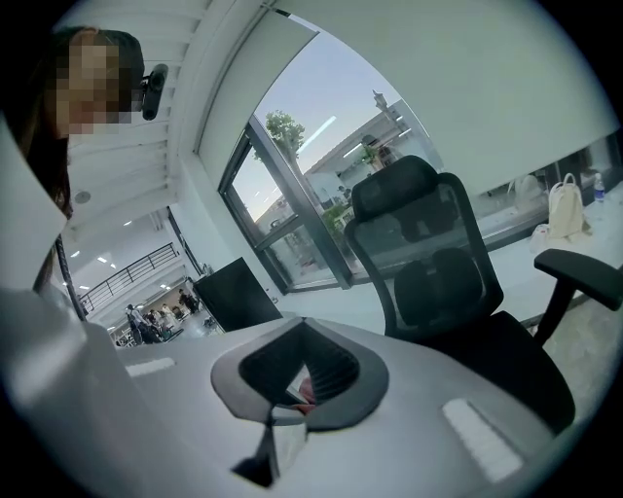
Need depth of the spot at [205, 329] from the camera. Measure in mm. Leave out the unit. 2529
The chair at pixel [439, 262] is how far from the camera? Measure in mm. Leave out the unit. 419
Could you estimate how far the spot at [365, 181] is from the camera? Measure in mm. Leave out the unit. 572
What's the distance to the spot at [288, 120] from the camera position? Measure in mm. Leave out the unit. 806
